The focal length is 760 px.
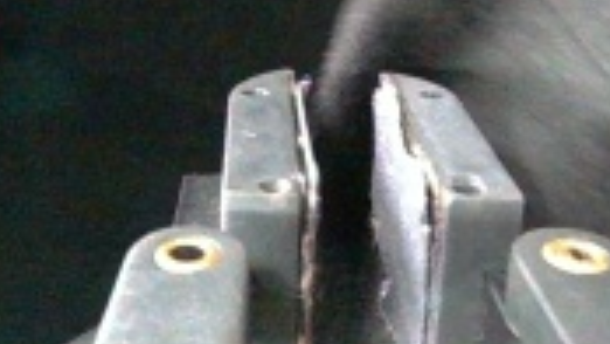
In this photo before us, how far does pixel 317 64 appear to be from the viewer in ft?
4.16

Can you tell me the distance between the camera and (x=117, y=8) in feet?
3.74

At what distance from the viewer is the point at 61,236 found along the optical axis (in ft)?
4.08

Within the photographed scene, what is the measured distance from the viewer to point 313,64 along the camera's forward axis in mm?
1267

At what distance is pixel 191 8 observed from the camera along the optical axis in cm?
117.4

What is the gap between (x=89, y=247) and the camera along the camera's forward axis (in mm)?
1266

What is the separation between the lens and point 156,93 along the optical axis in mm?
1205

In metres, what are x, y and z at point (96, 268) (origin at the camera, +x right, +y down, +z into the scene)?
(-0.349, 0.159, 1.284)

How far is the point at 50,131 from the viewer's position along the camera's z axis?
1.18 meters

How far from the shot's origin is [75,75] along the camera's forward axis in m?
1.16
